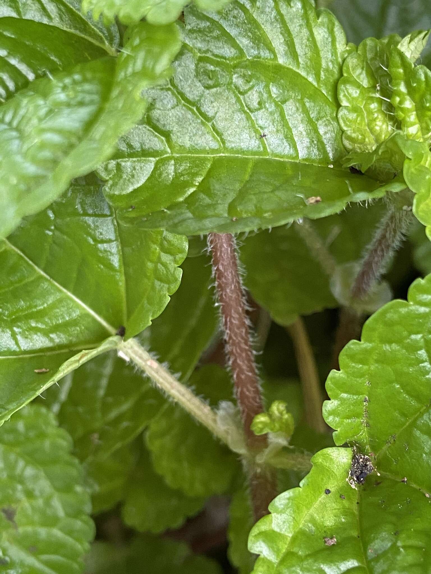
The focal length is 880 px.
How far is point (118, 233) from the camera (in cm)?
10.9
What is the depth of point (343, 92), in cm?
10.4
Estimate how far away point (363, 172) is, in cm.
10.1
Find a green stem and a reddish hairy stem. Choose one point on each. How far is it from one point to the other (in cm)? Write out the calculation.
Green stem: at (308, 375), depth: about 14.0 cm
Reddish hairy stem: at (240, 361), depth: about 11.8 cm
Offset across the image: about 1.2 cm
Depth offset = 14.0 - 11.8 = 2.2 cm
Total distance = sqrt(offset across the image^2 + depth offset^2) = sqrt(1.2^2 + 2.2^2) = 2.5 cm
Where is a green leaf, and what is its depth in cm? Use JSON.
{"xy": [304, 264], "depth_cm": 14.0}
